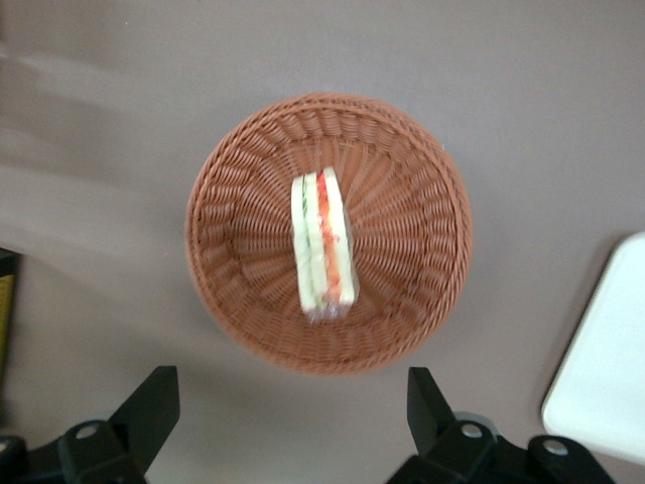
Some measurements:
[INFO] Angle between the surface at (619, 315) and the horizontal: 0°
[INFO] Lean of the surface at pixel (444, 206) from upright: 25°
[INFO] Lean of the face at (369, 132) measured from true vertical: 32°
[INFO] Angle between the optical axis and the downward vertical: 11°
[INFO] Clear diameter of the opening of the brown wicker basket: 27 centimetres
